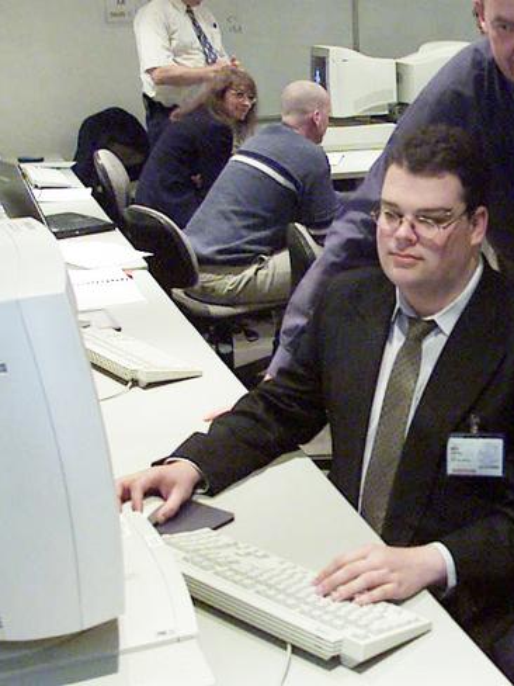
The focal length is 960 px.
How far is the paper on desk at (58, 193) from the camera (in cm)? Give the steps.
Edge pixels: (34, 195), (91, 193)
Actual size ~ 24.8 cm
Apparent size = sqrt((91 - 34)**2 + (195 - 193)**2) = 57 px
Depth = focal length * actual size / apparent size = 960 * 24.8 / 57 = 417.7 cm
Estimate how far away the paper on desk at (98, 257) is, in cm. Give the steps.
Edge pixels: (62, 253), (146, 255)
Actual size ~ 26.2 cm
Apparent size = sqrt((146 - 62)**2 + (255 - 253)**2) = 84 px
Depth = focal length * actual size / apparent size = 960 * 26.2 / 84 = 299.4 cm
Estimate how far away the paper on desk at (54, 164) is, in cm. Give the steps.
Edge pixels: (27, 164), (73, 166)
Actual size ~ 24.0 cm
Apparent size = sqrt((73 - 27)**2 + (166 - 164)**2) = 46 px
Depth = focal length * actual size / apparent size = 960 * 24.0 / 46 = 500.9 cm
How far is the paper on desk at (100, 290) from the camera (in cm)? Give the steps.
Edge pixels: (74, 296), (143, 296)
Actual size ~ 18.9 cm
Apparent size = 143 - 74 = 69 px
Depth = focal length * actual size / apparent size = 960 * 18.9 / 69 = 263.0 cm
